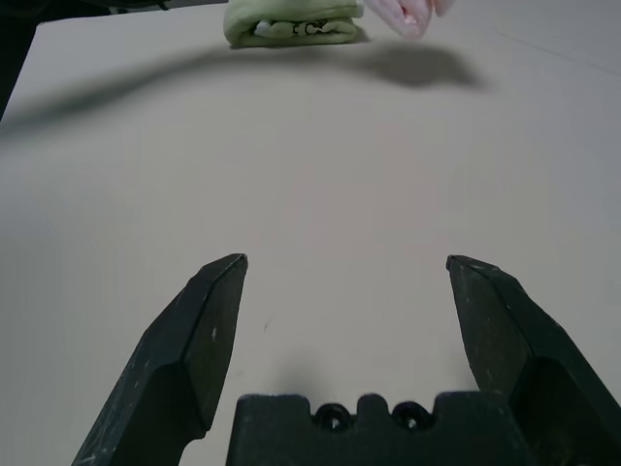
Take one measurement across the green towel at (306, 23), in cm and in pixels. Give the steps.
Real size ≈ 16.2 cm
Edges: (224, 23), (353, 23)
Size in pixels = 353 − 224 = 129 px
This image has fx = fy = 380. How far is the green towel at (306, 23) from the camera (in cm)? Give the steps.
Distance = focal length × real size ÷ size in pixels = 380 × 16.2 ÷ 129 = 47.7 cm
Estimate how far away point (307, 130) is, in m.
0.313
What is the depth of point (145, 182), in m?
0.262
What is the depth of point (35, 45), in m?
0.495
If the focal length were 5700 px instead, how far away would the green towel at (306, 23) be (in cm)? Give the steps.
Distance = focal length × real size ÷ size in pixels = 5700 × 16.2 ÷ 129 = 715.8 cm
